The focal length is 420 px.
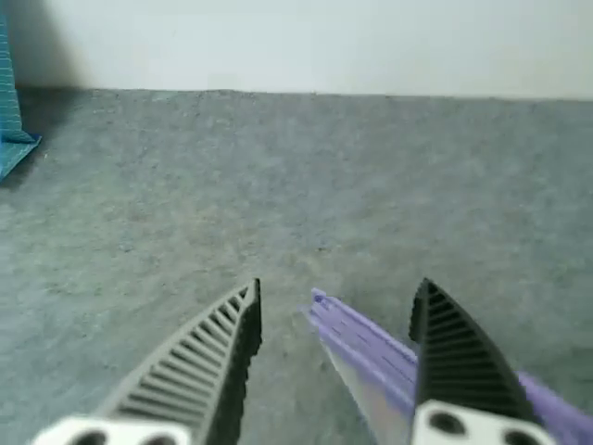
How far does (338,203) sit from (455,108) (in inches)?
7.97

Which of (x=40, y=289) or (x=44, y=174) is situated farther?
(x=44, y=174)

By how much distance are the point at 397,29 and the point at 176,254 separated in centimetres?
31.9

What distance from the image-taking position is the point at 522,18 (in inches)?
16.75

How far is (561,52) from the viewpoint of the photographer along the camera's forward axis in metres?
0.454

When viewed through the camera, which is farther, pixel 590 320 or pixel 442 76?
pixel 442 76

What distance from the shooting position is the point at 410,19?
0.430 m

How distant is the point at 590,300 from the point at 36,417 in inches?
17.10

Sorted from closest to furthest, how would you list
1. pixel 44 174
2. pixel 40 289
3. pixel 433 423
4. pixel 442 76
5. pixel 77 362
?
pixel 433 423
pixel 77 362
pixel 40 289
pixel 44 174
pixel 442 76

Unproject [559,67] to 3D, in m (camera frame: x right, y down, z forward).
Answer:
(0.295, -0.174, 0.468)

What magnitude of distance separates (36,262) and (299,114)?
0.299 metres

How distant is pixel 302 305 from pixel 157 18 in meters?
0.323

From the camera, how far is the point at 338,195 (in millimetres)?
409

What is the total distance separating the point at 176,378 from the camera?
8.8 centimetres

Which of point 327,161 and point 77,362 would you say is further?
point 327,161

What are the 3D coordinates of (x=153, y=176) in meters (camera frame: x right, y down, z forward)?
(-0.141, -0.046, 0.417)

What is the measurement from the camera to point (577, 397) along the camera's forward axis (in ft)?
0.992

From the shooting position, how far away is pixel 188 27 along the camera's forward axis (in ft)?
1.428

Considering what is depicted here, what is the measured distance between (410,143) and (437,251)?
0.137 m

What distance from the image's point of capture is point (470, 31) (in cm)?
43.8

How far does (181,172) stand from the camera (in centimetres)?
42.1

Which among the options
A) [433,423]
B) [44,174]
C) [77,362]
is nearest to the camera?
[433,423]

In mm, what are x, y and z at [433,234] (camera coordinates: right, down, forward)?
(126, 10, 384)
